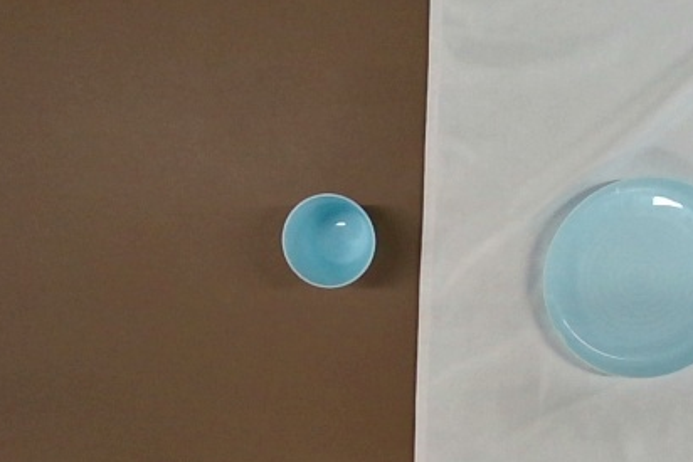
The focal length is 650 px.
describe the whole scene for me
it's a top-down view of a surface split between a plain brown area on the left and a pale, slightly wrinkled covering on the right. a small round light blue cup or bowl sits on the brown part, and a shiny light blue plate sits on the pale part, cut off by the right edge of the photo.
check: width of the blue cup at x=328, y=241 < 100 mm? Yes or no?
Yes.
The blue plate at x=645, y=276 is how far from the camera? A rough figure will do.
600 mm.
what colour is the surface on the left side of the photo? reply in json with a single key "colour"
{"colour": "brown"}
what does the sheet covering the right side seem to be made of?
fabric, probably cloth
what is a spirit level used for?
it's used to check whether a surface is perfectly horizontal or vertical.
